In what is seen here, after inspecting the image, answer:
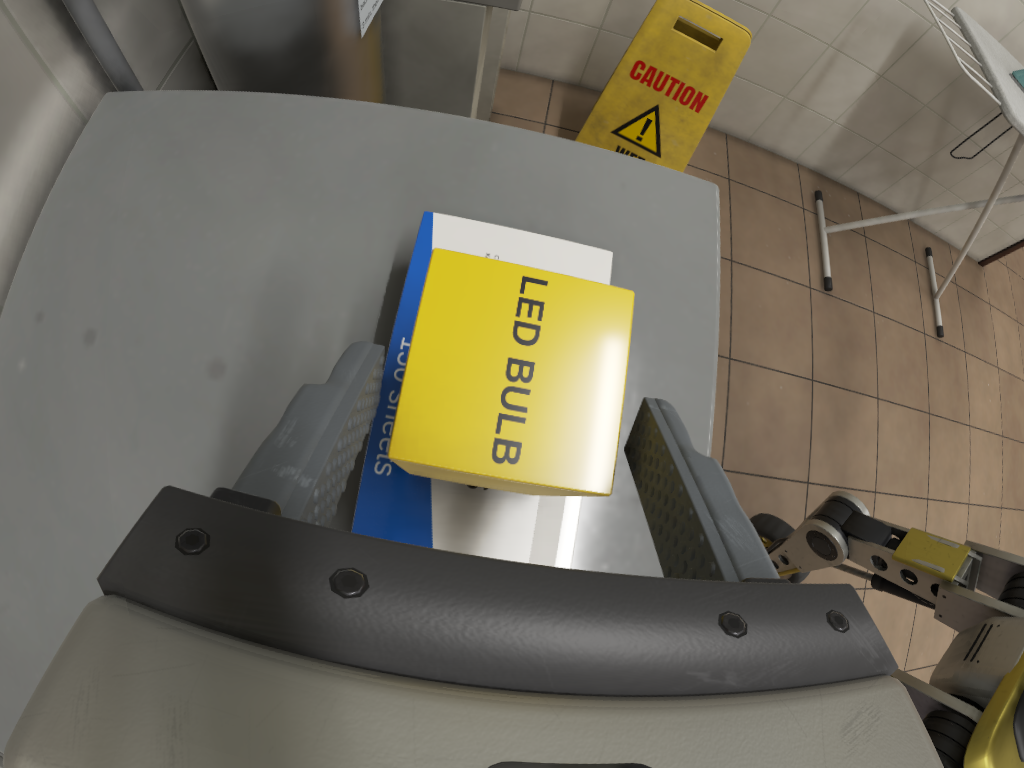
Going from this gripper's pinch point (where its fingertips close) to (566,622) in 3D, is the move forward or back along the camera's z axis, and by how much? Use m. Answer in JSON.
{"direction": "back", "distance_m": 0.095}

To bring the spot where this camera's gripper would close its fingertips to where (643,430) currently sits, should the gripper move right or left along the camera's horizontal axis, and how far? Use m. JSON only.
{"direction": "right", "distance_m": 0.038}

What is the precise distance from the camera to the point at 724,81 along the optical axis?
0.90m

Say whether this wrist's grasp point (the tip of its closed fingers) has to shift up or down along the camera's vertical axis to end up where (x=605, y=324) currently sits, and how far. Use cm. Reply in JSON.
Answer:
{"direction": "up", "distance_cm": 2.2}

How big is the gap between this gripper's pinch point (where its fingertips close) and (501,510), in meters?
0.11

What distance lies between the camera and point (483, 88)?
119.5 cm

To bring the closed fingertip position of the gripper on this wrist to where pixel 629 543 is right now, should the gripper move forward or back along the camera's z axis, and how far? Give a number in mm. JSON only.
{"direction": "forward", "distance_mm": 161}

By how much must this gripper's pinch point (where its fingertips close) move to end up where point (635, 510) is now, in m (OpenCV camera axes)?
(0.079, 0.076, 0.166)

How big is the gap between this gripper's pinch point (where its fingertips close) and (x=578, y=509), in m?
0.12

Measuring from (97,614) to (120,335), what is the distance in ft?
1.13

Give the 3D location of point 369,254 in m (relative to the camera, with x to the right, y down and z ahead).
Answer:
(-0.095, -0.086, 0.328)

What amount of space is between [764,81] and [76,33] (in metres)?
1.59

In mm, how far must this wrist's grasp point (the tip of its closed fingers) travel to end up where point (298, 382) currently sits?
201

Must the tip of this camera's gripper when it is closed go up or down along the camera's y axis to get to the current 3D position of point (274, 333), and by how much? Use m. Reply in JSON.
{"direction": "up", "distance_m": 0.037}

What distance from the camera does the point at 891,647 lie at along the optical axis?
1.21 metres

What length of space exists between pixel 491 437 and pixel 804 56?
5.113 feet

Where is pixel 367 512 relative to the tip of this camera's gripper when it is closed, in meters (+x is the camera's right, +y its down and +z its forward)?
(-0.069, 0.057, 0.086)

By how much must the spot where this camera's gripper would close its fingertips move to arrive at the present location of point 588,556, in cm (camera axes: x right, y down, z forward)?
(4.8, 10.3, 15.6)

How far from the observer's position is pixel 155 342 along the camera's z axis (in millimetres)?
293

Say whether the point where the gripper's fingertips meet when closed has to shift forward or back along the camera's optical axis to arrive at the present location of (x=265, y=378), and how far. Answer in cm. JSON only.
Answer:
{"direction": "forward", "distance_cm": 14.9}
